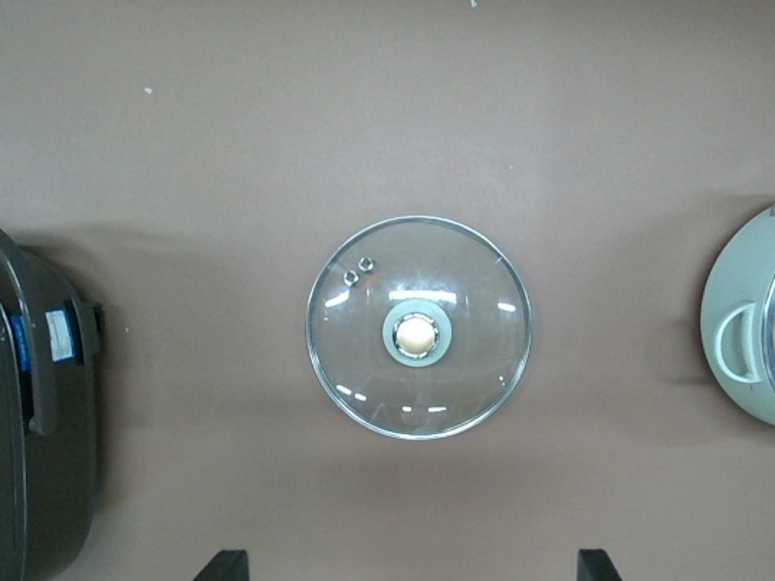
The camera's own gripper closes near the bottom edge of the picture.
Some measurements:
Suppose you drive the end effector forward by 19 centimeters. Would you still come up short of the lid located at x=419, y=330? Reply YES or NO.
YES

